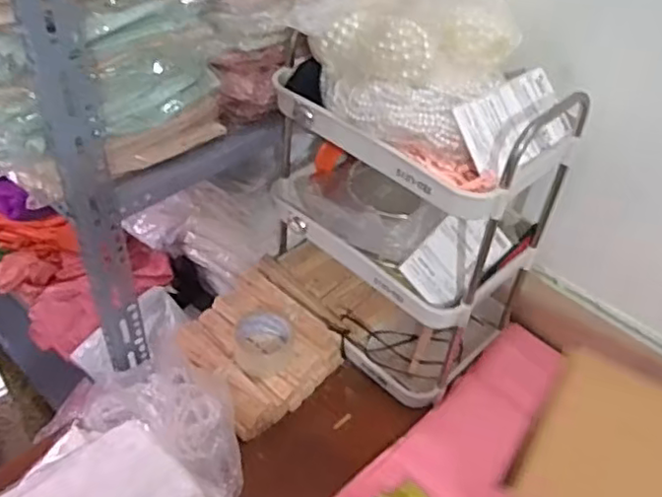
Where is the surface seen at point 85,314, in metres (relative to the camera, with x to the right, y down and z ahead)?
(-0.441, 0.118, 1.150)

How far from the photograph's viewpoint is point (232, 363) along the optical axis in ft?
3.146

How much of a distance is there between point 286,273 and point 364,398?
25.1 centimetres

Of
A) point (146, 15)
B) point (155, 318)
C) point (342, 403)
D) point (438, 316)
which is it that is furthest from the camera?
point (155, 318)

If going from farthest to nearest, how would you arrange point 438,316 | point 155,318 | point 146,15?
1. point 155,318
2. point 438,316
3. point 146,15

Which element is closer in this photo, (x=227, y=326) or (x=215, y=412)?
(x=215, y=412)

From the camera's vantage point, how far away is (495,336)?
1.043 metres

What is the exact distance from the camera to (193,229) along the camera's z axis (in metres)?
1.195

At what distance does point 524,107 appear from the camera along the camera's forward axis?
0.765 metres

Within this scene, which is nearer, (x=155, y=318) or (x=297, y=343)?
(x=297, y=343)

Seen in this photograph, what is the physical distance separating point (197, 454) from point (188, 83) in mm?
482

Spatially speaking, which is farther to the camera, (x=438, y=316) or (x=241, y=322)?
(x=241, y=322)

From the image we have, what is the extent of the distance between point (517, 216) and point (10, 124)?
0.709 m

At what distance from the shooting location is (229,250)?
1176 millimetres

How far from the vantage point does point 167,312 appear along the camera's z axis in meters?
1.143

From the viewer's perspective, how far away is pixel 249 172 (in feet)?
3.689

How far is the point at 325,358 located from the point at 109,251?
357 millimetres

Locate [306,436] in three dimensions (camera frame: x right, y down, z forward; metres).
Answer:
(-0.035, 0.271, 0.914)

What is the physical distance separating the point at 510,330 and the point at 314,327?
330 mm

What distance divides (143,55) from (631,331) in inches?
30.63

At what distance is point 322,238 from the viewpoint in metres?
0.930

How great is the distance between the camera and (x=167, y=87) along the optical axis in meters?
0.773

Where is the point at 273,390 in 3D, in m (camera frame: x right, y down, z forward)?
(-0.083, 0.205, 0.912)
